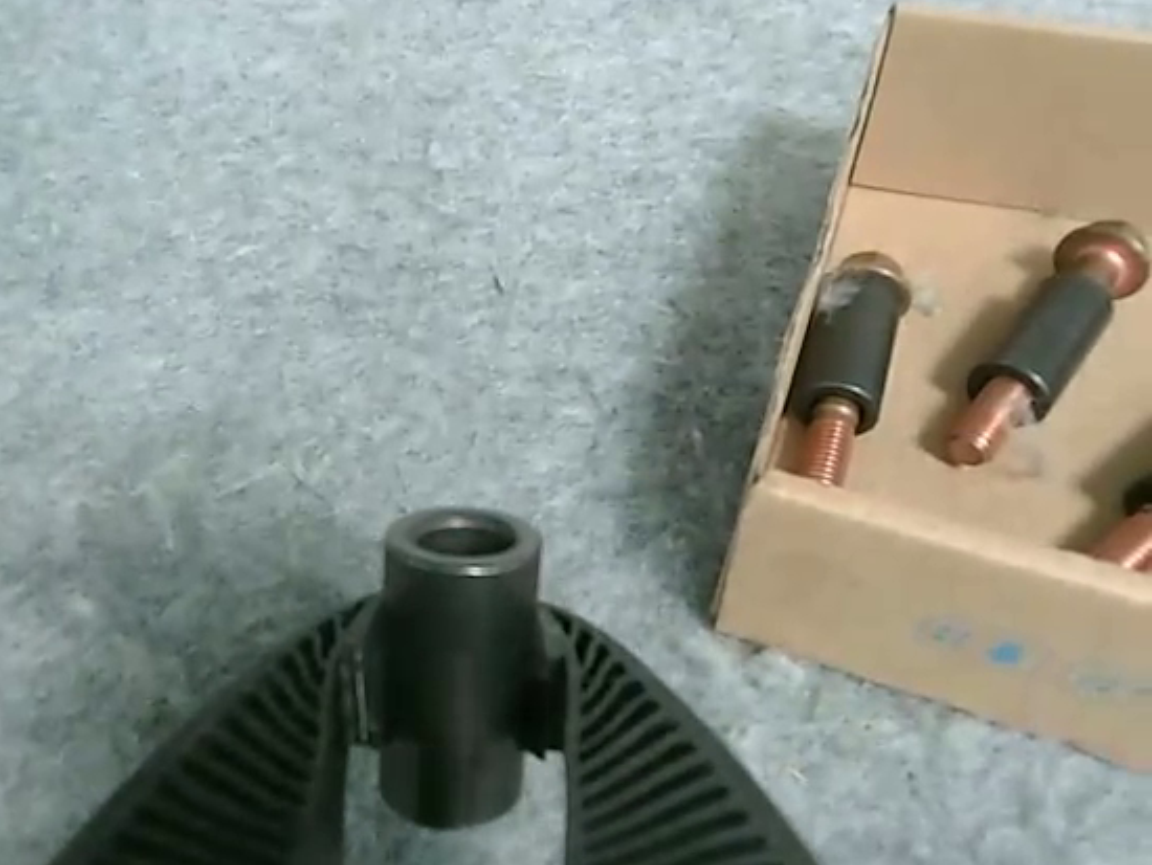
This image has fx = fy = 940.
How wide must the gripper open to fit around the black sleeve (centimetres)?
2.3 cm.
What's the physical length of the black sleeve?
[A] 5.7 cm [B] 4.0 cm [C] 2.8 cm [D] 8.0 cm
B
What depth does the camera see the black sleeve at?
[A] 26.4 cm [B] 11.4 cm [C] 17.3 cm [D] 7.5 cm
B
